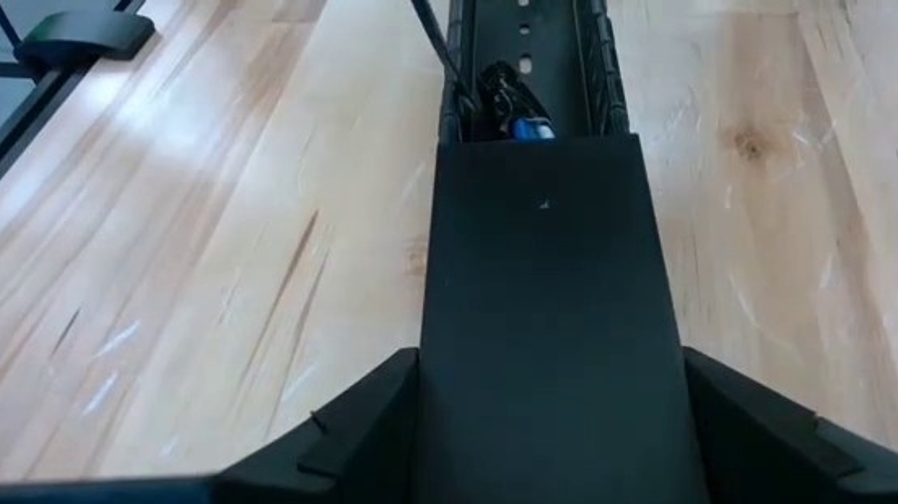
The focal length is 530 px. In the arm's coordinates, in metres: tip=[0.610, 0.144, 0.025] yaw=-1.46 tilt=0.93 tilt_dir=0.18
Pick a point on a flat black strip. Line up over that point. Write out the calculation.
Flat black strip: at (545, 325)
Where the gripper would land: (553, 382)
Offset right in the image ≈ -0.001 m
Offset up in the image ≈ 0.007 m
Image right, in the arm's axes = (cos(yaw), sin(yaw)) = (cos(-1.46), sin(-1.46)) = (0.111, -0.994)
Image up, in the arm's axes = (-sin(yaw), cos(yaw)) = (0.994, 0.111)
Move = offset right × image right + offset up × image up = -0.001 × (0.111, -0.994) + 0.007 × (0.994, 0.111) = (0.007, 0.002) m
Goal = tip + move = (0.610, 0.144) + (0.007, 0.002) = (0.617, 0.146) m
Distance to move = √(0.007² + 0.002²) = 0.007 m
Already lined up (within 0.02 m)? 0.007 < 0.02, so yes
